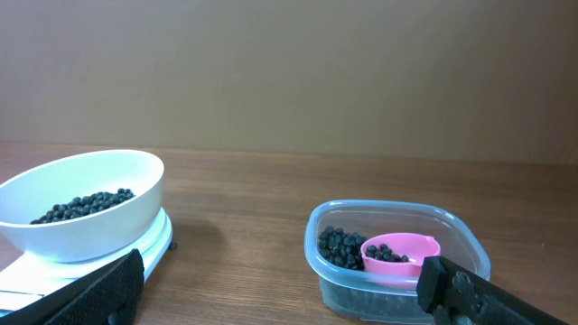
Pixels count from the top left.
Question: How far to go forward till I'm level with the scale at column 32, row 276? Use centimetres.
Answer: Around 15 centimetres

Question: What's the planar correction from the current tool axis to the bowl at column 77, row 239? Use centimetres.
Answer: Left by 19 centimetres, then down by 10 centimetres

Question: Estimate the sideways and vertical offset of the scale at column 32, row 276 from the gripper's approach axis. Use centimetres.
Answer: Left by 26 centimetres, then down by 16 centimetres

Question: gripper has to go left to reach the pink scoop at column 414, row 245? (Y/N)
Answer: N

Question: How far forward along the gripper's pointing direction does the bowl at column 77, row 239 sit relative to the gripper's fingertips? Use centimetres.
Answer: Around 14 centimetres

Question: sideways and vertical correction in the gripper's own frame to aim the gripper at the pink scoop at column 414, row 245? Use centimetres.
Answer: Right by 14 centimetres, then down by 14 centimetres

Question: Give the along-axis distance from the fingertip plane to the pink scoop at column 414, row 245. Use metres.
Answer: Around 0.18 metres

